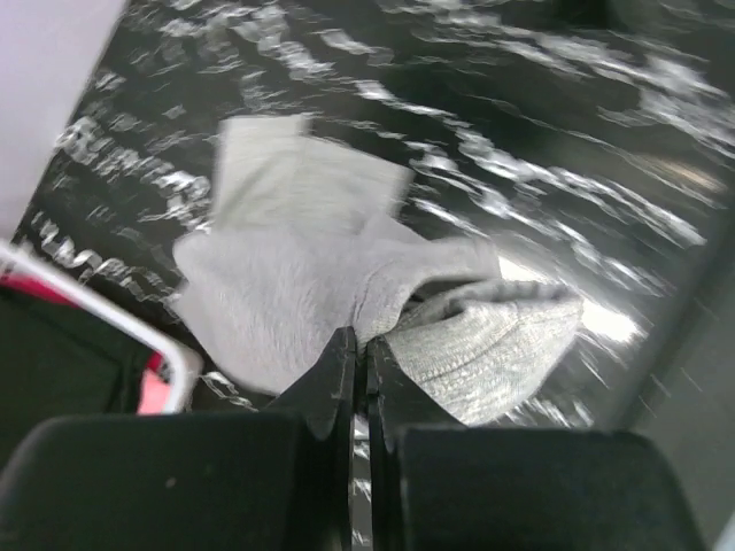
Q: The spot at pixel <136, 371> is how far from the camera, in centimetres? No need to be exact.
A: Looks like 47 cm.
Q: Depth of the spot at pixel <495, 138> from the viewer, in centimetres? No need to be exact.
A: It's about 47 cm away.
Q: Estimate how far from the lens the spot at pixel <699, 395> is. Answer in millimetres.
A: The camera is 428 mm from the spot at pixel <699, 395>.
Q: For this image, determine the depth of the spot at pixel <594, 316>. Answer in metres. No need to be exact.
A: That's 0.45 m.
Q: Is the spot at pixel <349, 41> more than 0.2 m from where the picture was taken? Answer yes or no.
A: Yes.
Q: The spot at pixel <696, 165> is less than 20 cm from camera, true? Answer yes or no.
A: No.
